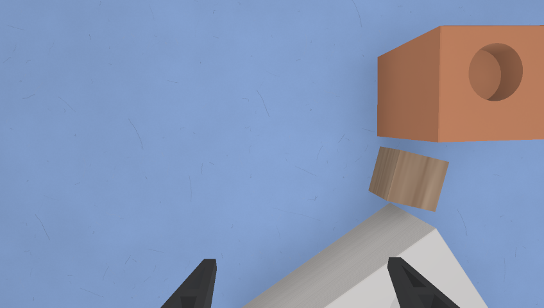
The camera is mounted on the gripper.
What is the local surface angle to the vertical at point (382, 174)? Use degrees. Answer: 0 deg
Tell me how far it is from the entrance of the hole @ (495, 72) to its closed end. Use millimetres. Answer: 14 millimeters
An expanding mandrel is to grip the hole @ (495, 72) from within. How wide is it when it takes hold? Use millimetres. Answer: 27 millimeters
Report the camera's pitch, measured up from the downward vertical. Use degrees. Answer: 7 deg
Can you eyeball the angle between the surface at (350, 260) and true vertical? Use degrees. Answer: 0 deg
